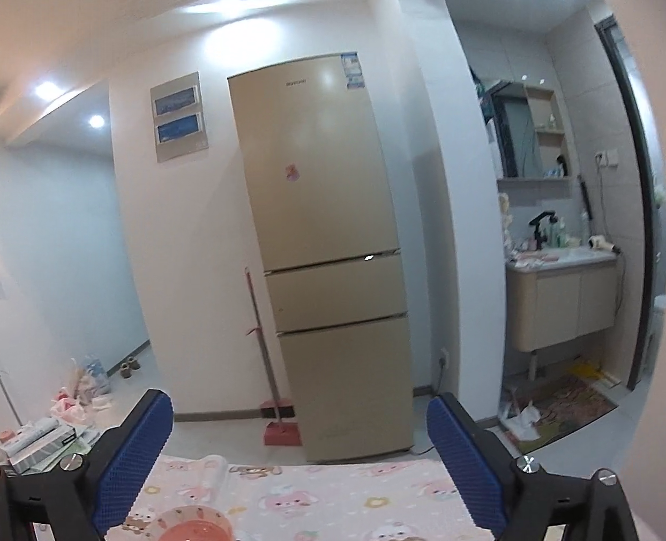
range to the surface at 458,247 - 127.5 cm
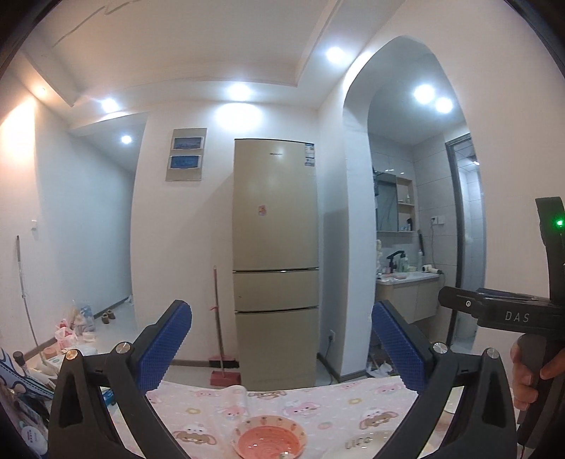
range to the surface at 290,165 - 128.6 cm
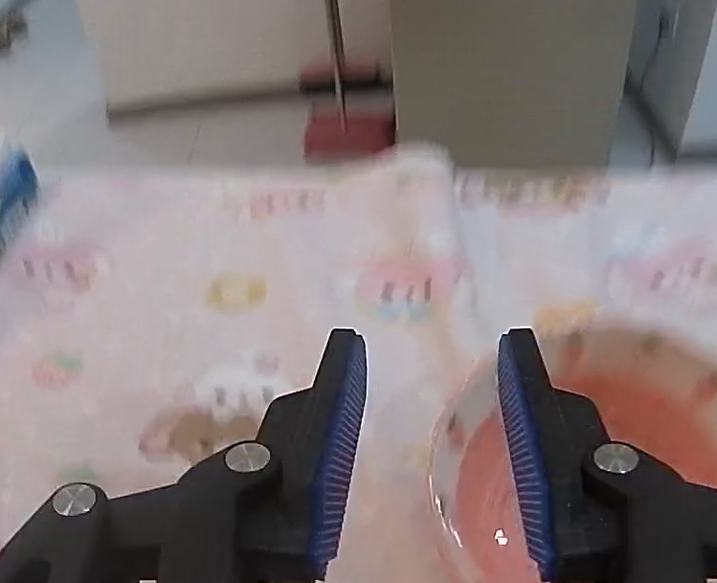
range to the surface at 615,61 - 108.4 cm
